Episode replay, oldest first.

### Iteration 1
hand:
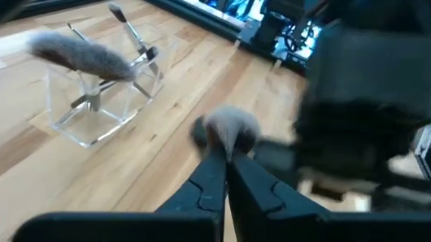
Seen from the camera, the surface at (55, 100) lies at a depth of 0.314 meters.

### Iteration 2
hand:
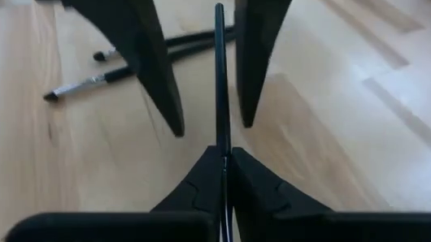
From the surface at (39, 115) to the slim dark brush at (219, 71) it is 0.109 meters.
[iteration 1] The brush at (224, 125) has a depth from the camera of 0.114 meters.
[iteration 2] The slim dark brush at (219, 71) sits 0.118 meters from the camera.

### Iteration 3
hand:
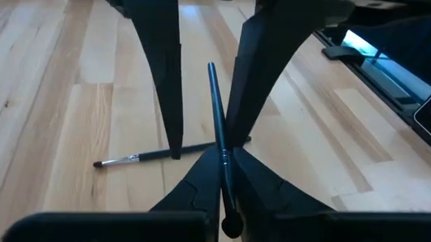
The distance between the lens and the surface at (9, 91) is 0.266 meters.
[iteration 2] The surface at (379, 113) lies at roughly 0.162 meters from the camera.
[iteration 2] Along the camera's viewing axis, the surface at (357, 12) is 0.220 meters out.
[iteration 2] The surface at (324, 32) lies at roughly 0.203 meters from the camera.
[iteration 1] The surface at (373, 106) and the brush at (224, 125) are 0.068 meters apart.
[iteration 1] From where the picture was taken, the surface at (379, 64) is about 0.117 meters away.
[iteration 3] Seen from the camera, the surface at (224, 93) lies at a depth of 0.306 meters.
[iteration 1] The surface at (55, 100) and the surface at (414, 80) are 0.345 meters apart.
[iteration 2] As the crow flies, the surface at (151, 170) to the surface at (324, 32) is 0.164 meters.
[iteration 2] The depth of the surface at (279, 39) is 0.195 meters.
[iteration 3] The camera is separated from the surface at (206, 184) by 0.073 meters.
